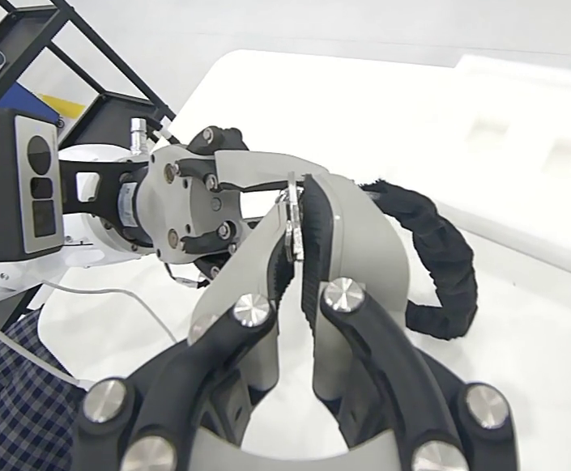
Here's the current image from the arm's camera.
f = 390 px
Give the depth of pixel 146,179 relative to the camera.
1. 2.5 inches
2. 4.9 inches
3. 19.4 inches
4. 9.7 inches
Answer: 4. 9.7 inches
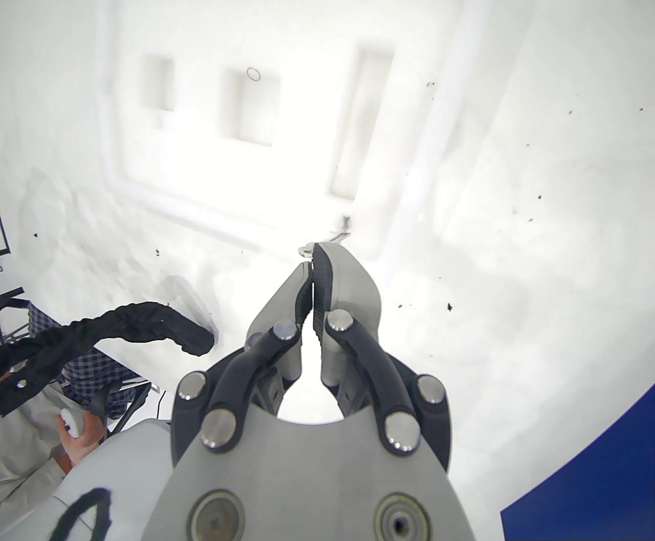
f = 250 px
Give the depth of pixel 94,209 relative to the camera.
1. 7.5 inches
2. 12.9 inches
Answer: 2. 12.9 inches
